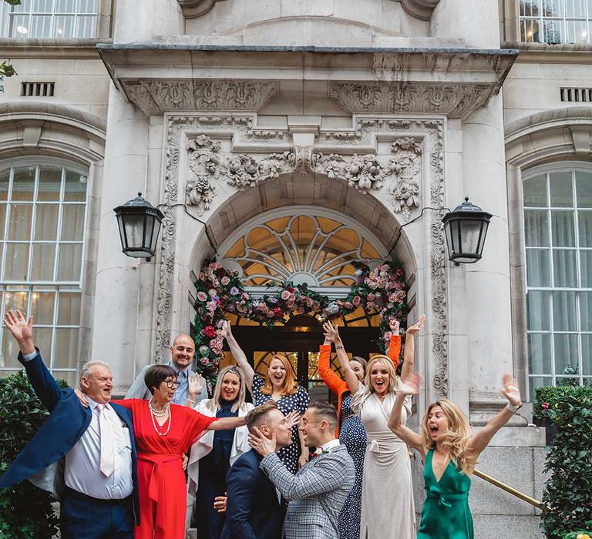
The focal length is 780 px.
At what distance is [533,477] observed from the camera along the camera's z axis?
8.83 metres

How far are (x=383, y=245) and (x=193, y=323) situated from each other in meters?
2.90

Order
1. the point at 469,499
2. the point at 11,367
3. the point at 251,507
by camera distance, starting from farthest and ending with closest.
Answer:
the point at 11,367
the point at 469,499
the point at 251,507

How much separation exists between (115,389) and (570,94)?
764cm

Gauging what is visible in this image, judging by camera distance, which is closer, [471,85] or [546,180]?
[471,85]

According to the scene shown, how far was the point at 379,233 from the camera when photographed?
1094cm

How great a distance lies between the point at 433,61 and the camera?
9.58m

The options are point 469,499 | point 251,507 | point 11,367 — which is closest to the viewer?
point 251,507

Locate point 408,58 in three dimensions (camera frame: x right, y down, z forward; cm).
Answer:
(138, -259, 956)

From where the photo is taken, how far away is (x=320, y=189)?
10539 millimetres

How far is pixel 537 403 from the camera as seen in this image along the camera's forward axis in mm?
8031

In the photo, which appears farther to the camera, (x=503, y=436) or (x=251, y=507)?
(x=503, y=436)

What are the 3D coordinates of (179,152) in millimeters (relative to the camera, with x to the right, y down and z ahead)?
(-1481, -1490, 9953)

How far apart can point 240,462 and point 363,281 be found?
6087 mm

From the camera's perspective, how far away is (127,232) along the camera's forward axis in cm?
921

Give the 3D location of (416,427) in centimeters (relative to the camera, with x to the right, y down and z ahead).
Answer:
(148, 195, 959)

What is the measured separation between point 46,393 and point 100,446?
22.3 inches

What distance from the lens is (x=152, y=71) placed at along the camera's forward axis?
31.8ft

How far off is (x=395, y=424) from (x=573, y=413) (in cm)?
230

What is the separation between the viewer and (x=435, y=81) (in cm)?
969

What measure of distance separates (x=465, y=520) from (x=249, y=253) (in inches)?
257

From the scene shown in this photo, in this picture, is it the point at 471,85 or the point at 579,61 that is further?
the point at 579,61

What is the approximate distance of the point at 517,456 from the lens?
8.88 m
